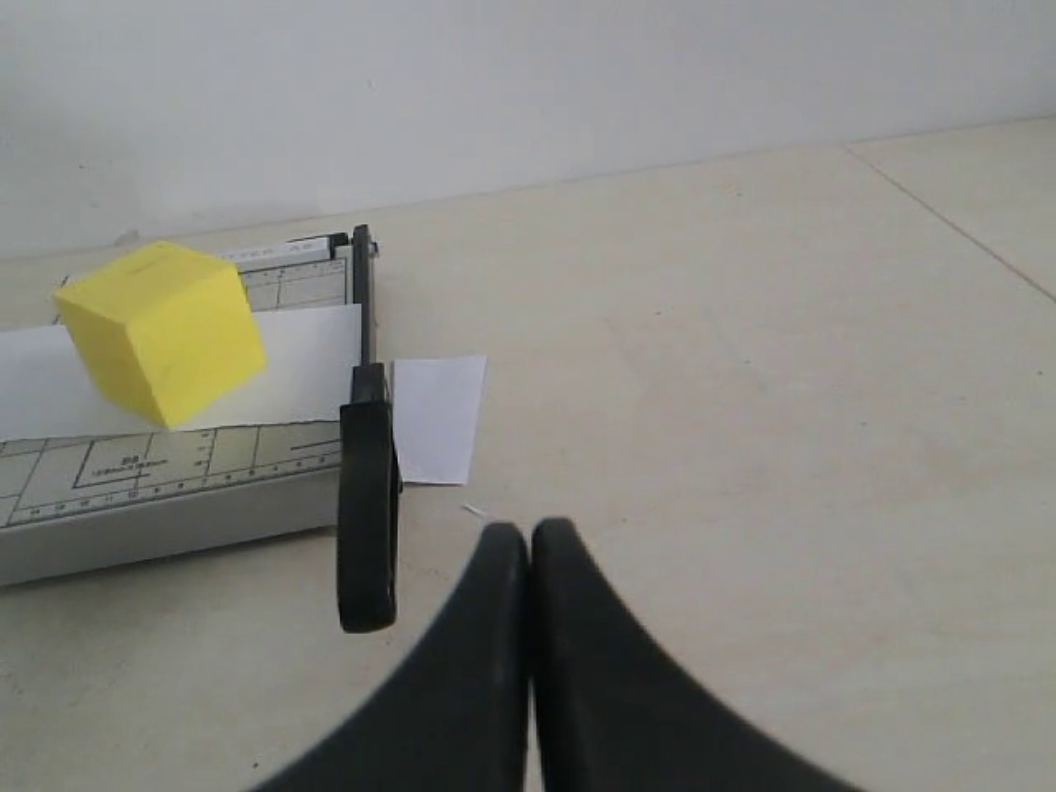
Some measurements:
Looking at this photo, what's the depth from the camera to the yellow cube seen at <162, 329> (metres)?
0.374
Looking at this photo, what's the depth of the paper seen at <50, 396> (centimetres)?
42.5
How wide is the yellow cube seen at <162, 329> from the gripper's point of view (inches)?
3.3
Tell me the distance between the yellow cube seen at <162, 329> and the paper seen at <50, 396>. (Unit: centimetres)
10.1
